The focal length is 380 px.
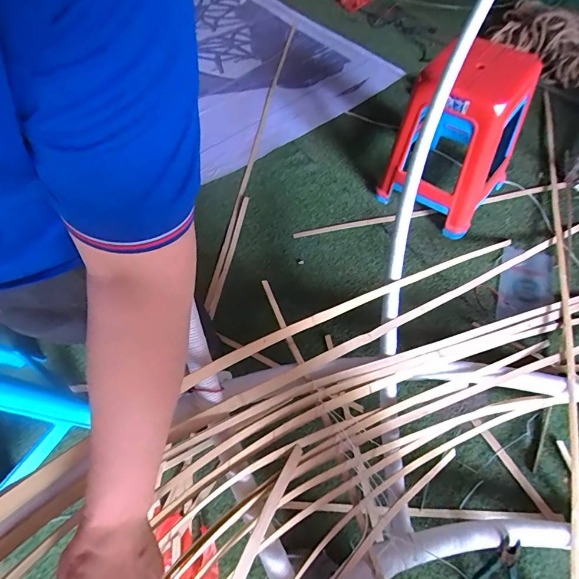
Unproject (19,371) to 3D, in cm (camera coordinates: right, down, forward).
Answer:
(-74.6, 22.7, 104.8)

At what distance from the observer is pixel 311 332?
126.2 centimetres

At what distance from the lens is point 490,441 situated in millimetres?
1062

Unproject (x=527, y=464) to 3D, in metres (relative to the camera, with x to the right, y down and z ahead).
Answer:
(0.655, 0.483, 1.044)

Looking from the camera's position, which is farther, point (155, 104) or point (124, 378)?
point (124, 378)

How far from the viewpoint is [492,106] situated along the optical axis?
1001mm

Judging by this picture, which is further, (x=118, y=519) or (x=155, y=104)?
(x=118, y=519)

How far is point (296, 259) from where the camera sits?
1416mm

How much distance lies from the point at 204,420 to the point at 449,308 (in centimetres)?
96.3

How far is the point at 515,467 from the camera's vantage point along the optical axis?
1038mm

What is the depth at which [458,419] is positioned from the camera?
1038mm

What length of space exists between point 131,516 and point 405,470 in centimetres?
65.1

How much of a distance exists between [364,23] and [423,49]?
1.768 feet

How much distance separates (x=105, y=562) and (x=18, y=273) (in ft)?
1.00

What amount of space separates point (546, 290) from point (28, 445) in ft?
5.64

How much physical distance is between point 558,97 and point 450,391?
162.5 cm

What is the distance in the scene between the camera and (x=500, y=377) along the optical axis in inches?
42.73

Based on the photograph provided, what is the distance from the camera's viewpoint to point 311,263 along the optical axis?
1.40 meters

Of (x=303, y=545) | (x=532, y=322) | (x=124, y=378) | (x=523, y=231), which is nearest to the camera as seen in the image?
(x=124, y=378)

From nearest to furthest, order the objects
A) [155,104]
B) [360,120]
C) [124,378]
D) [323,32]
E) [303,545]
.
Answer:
[155,104] → [124,378] → [303,545] → [360,120] → [323,32]

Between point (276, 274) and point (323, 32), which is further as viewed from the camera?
point (323, 32)

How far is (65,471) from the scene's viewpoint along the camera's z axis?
39.0cm

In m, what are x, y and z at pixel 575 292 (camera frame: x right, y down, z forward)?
(1.023, 0.009, 1.359)
